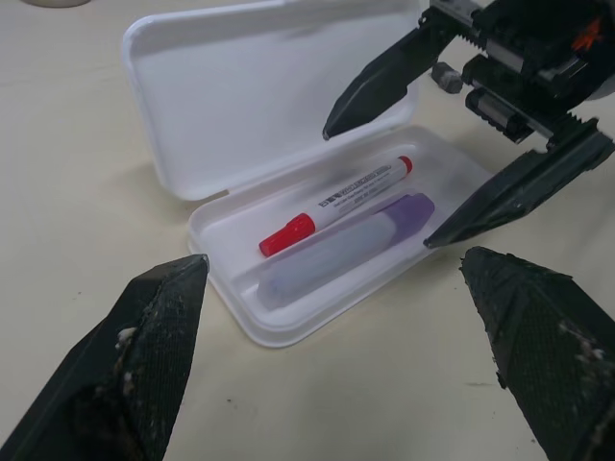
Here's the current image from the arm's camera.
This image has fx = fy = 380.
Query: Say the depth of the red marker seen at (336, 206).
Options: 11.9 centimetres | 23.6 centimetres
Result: 23.6 centimetres
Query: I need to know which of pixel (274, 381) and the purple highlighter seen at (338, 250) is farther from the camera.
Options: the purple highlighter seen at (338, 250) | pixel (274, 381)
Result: the purple highlighter seen at (338, 250)
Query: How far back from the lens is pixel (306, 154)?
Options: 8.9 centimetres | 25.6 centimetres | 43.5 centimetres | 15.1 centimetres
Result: 25.6 centimetres
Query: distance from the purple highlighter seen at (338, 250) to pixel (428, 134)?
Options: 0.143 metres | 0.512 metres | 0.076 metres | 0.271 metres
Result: 0.143 metres
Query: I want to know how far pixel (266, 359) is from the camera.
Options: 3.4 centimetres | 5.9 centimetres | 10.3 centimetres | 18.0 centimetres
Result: 18.0 centimetres
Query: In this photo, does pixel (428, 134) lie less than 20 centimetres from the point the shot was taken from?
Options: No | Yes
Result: No
